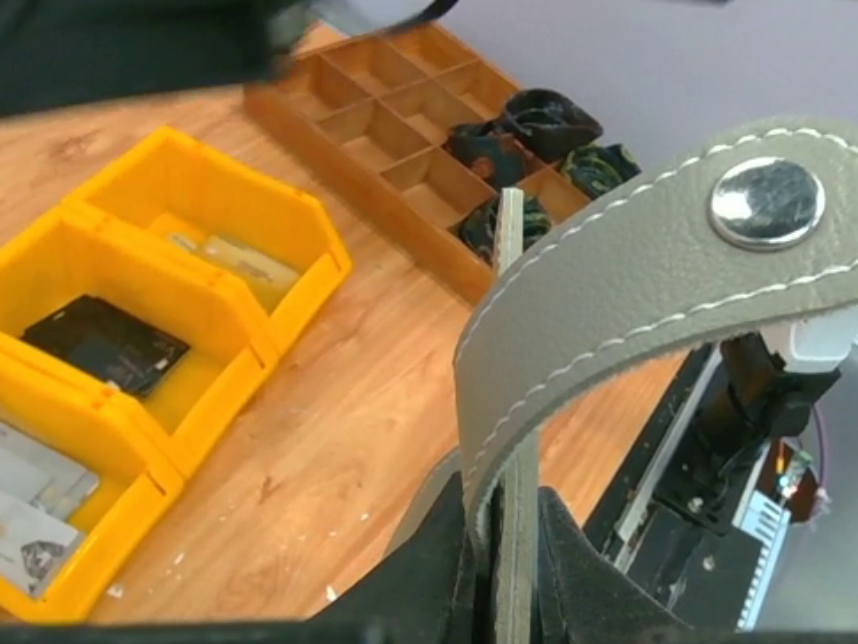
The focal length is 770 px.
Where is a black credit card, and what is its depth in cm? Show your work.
Location: (107, 343)
Opposite edges: (51, 314), (168, 374)
Size in pixels = √((168 − 51)² + (374 − 314)²) = 131 px
Real size ≈ 9.5 cm
Distance = focal length × real size ÷ size in pixels = 770 × 9.5 ÷ 131 = 55.8 cm
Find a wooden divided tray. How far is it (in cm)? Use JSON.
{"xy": [373, 94], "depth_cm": 77.5}
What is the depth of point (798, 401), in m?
0.587
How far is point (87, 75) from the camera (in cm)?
19.7
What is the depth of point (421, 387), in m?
0.636
